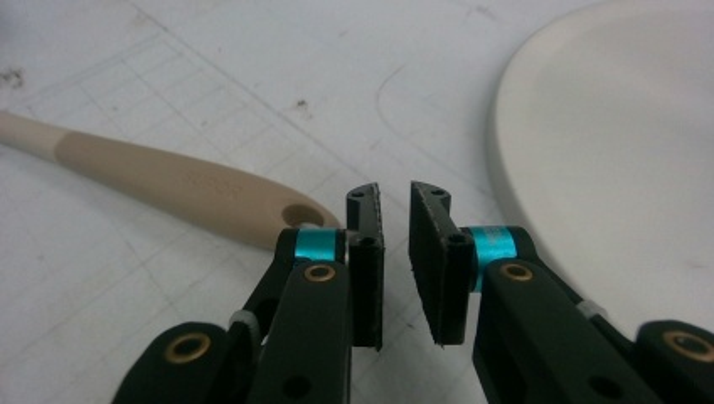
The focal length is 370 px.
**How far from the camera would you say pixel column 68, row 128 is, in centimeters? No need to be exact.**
16 centimeters.

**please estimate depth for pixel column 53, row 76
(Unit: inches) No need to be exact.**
7 inches.

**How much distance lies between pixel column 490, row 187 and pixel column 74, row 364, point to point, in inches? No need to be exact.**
6 inches.

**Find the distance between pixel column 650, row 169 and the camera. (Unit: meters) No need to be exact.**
0.12 meters.

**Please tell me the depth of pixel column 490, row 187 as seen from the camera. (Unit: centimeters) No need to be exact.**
14 centimeters.

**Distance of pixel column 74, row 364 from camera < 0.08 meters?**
No.

